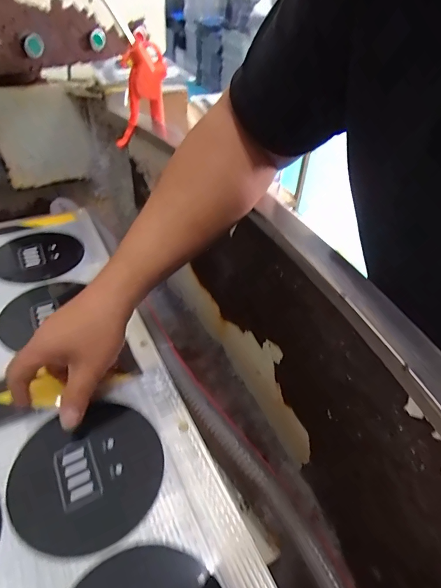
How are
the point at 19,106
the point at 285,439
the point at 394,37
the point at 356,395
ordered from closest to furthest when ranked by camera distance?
1. the point at 394,37
2. the point at 356,395
3. the point at 285,439
4. the point at 19,106

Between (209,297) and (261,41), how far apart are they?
38.3 centimetres

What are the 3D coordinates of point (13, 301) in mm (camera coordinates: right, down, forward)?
(-262, 10, 470)

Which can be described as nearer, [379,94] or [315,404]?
[379,94]

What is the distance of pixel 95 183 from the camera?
0.82 meters

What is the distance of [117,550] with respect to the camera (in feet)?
0.93

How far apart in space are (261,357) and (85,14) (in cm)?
68.6

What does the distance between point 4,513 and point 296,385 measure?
315 millimetres

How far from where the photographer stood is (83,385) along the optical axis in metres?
0.33

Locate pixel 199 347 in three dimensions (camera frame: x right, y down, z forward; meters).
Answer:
(-0.037, 0.094, 0.659)

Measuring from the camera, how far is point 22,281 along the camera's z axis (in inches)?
19.62

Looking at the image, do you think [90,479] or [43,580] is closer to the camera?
[43,580]

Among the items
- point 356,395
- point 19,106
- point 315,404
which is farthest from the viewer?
point 19,106

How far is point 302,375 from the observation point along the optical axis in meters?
0.43

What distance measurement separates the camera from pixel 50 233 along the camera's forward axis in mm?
588

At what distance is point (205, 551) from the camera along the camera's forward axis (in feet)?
0.94

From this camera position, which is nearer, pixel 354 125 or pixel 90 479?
pixel 354 125

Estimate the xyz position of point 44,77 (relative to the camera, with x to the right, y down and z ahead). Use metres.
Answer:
(-0.331, -0.407, 0.699)

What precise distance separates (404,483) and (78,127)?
81.5 centimetres

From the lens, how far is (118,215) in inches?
34.92

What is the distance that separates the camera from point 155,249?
344 millimetres

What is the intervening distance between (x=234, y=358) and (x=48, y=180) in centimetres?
54.0

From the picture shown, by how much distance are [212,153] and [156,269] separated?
11.9cm
